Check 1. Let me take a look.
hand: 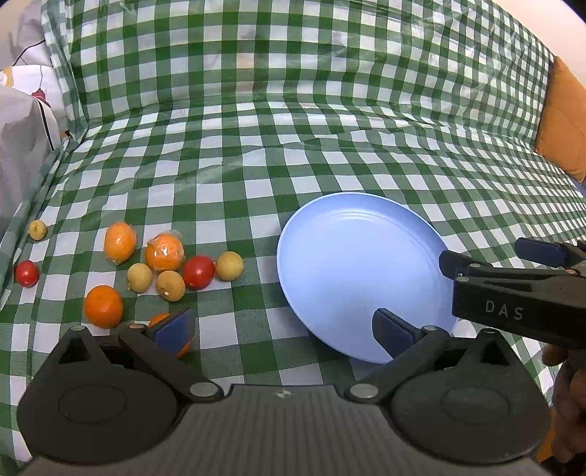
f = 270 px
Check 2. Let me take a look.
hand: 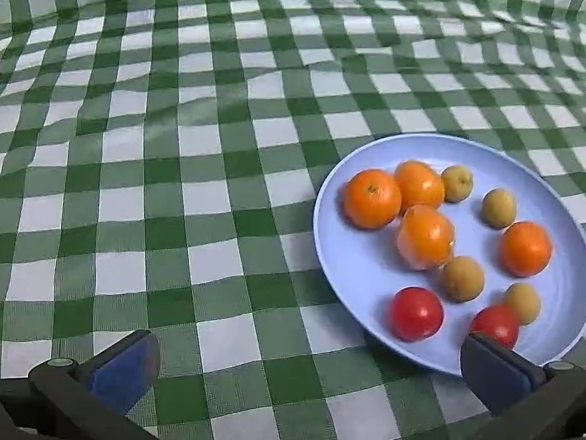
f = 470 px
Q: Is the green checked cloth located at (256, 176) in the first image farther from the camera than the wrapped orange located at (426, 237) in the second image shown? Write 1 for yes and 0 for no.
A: 1
